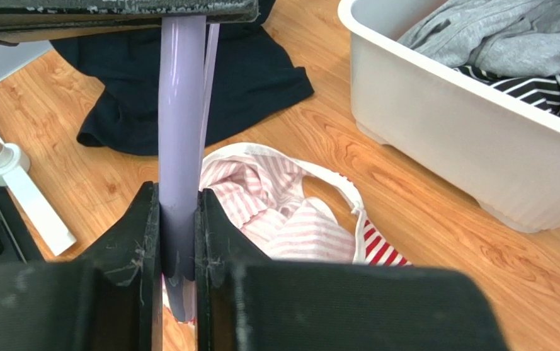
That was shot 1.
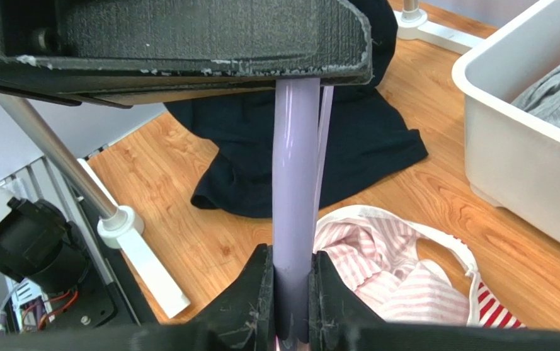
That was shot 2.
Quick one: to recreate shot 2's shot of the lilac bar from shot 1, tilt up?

yes

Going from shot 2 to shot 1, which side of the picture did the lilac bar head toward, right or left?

left

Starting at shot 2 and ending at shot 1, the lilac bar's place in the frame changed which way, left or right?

left

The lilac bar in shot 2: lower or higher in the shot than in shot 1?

lower

